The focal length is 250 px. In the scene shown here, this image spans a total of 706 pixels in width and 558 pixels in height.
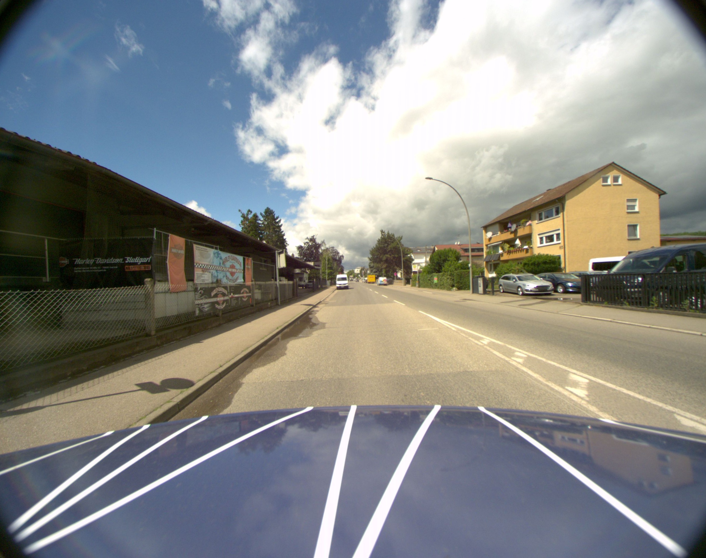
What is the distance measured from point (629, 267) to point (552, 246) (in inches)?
709

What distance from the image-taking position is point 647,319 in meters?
8.13

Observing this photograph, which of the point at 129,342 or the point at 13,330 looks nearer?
the point at 129,342

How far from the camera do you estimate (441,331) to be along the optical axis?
741 cm

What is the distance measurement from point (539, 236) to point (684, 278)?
24.1m

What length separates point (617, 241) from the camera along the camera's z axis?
25226 mm

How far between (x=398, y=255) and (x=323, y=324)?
46.7 meters

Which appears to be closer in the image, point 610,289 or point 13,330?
point 13,330

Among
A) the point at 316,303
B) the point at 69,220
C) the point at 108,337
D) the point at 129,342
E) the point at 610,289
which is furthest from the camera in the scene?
the point at 316,303

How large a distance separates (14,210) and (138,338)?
5.75m

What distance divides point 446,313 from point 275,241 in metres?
66.8

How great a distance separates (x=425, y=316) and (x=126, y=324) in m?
9.89

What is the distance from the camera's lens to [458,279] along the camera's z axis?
82.0 ft

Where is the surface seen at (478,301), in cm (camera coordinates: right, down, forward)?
(807, 129, 1618)

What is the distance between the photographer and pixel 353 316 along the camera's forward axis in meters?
11.3

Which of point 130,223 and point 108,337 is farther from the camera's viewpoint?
point 130,223

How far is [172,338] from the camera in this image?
20.0ft

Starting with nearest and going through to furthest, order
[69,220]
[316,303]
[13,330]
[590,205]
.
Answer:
[13,330]
[69,220]
[316,303]
[590,205]

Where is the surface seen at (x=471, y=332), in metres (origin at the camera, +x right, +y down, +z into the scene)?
(3.37, 1.45, 7.12)

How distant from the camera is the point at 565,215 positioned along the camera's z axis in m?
25.2

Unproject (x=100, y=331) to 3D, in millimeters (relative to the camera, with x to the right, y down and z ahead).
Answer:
(-6966, 1361, 6813)

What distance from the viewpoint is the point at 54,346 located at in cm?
573

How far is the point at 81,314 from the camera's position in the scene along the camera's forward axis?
22.3 ft
